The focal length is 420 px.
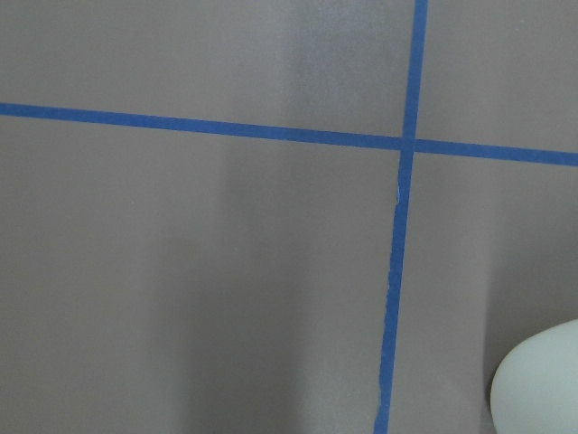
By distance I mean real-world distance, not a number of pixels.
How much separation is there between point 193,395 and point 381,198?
0.681ft

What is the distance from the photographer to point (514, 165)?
0.313 metres

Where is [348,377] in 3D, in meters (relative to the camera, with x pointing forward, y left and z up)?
(0.312, -0.043, -0.121)

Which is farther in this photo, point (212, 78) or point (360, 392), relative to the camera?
point (212, 78)

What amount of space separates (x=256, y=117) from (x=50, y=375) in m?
0.259

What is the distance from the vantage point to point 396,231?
1.037 feet

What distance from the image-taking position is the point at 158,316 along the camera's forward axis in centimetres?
32.3

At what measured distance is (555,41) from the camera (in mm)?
316

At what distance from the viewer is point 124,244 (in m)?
0.328

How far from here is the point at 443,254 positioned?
1.026 ft

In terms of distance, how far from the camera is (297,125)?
32.5cm

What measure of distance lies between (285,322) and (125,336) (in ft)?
0.410

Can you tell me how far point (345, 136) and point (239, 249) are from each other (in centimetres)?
11.9

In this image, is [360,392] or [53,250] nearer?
[360,392]

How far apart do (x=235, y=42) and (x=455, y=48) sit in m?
0.171

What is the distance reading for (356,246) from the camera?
31.7cm

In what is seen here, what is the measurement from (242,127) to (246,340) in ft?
0.539

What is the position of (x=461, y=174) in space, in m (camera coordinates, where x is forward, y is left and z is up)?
(0.315, -0.130, 0.031)

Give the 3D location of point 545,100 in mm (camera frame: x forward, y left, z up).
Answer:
(314, -192, 87)

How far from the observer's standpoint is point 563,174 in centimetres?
31.1
